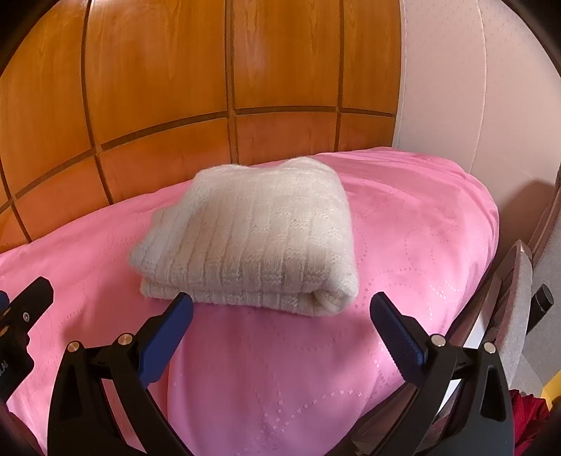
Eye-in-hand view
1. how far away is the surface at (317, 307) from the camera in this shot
Close to 178 mm.
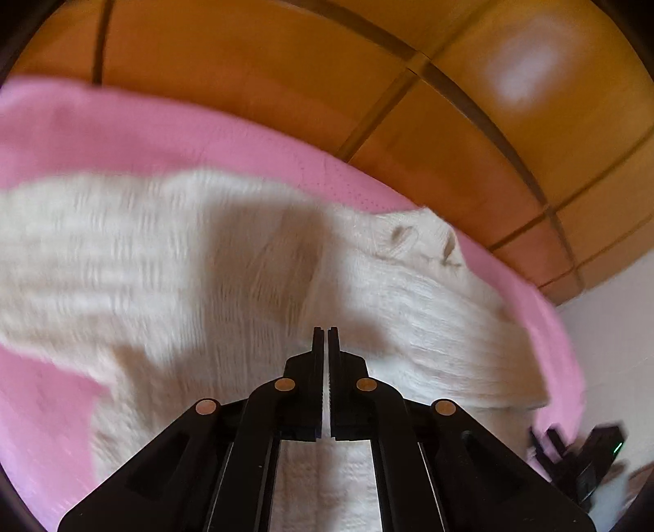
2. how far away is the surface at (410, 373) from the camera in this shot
Close to 170 mm.
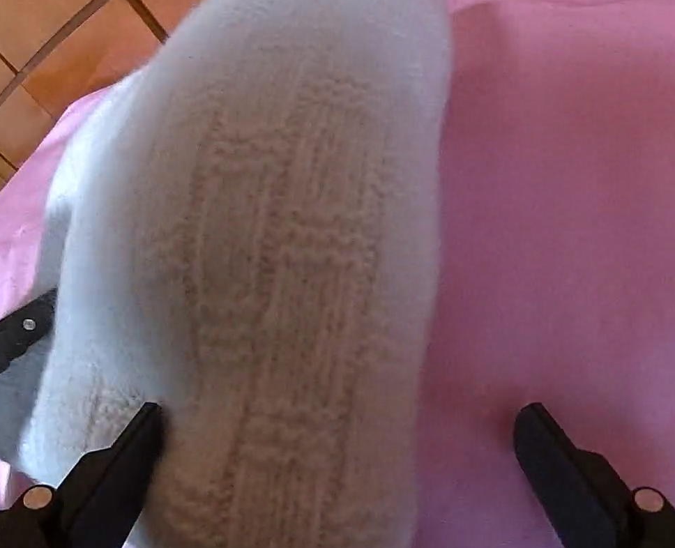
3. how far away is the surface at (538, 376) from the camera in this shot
Close to 131 mm.
